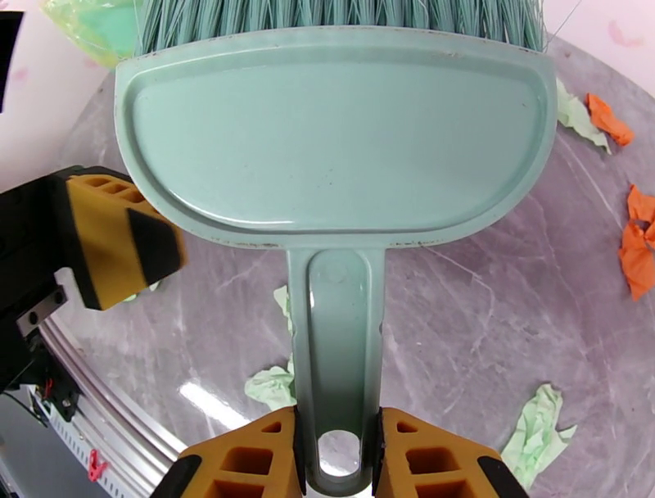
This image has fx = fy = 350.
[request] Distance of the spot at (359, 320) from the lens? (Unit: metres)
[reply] 0.079 m from the camera.
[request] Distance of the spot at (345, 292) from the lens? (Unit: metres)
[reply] 0.078 m from the camera.
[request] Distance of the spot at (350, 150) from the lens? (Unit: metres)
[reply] 0.068 m from the camera.
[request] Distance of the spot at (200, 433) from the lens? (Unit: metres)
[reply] 0.299 m from the camera.
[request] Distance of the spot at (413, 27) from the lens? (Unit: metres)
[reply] 0.063 m from the camera.
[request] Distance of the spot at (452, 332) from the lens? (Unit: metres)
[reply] 0.290 m from the camera.
